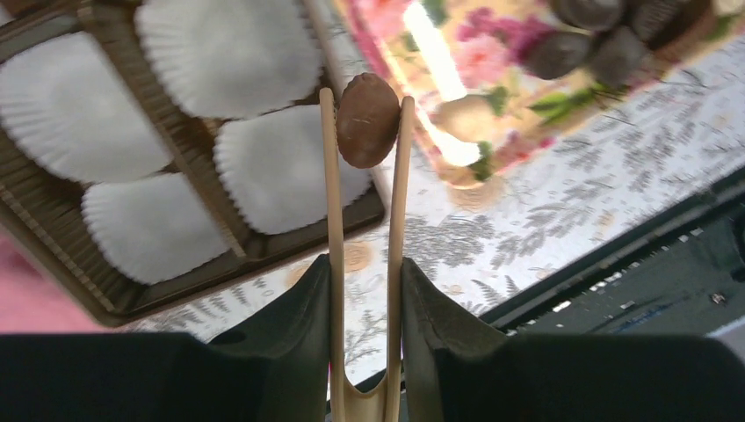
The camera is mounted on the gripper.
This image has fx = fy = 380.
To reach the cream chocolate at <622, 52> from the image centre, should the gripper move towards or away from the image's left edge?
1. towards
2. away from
2.
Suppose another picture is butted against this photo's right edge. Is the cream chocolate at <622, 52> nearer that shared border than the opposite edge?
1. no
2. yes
2.
